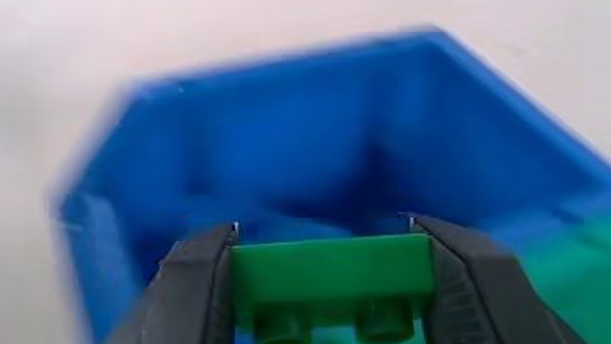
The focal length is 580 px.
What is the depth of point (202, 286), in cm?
7.4
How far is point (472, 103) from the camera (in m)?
0.238
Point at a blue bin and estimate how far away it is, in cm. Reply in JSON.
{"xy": [452, 128], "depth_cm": 25.0}
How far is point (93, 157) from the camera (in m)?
0.198
